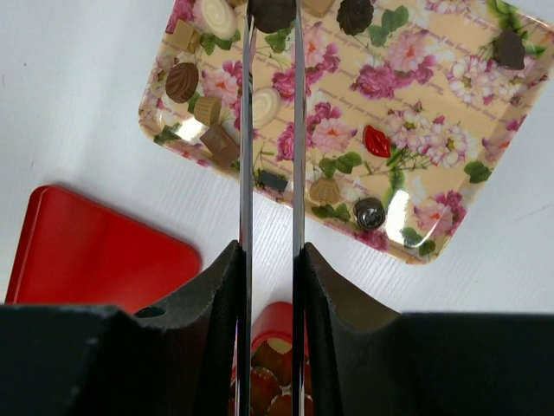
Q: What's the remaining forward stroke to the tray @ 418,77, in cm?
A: 18.0 centimeters.
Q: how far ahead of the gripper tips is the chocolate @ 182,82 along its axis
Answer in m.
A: 0.186 meters.
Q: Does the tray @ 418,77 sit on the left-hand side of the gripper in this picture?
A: No.
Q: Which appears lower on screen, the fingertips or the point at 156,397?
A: The point at 156,397.
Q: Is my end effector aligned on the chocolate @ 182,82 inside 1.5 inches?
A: No.
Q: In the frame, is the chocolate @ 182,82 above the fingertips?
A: Yes.
